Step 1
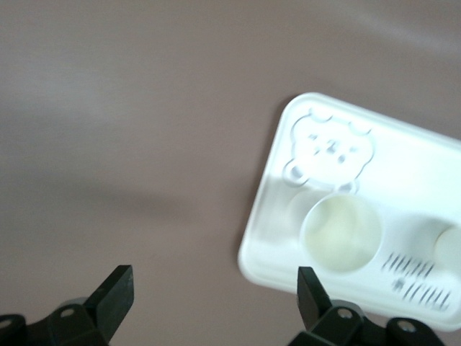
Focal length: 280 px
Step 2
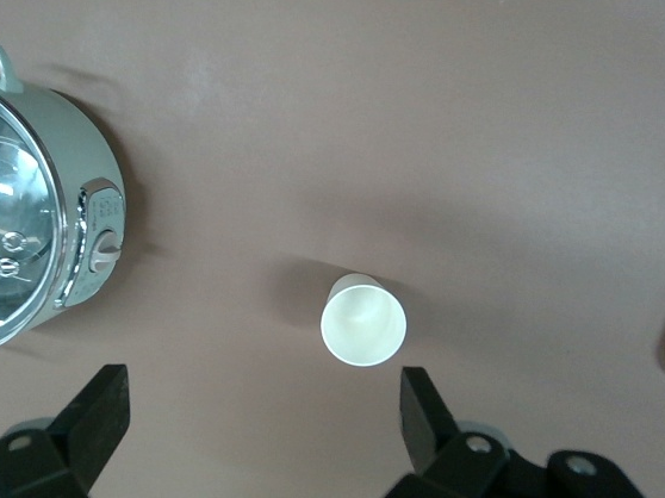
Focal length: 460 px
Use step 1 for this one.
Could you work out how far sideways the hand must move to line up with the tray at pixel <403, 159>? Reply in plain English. Around 212 mm right.
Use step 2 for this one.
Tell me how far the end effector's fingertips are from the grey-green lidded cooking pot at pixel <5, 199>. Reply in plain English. 392 mm.
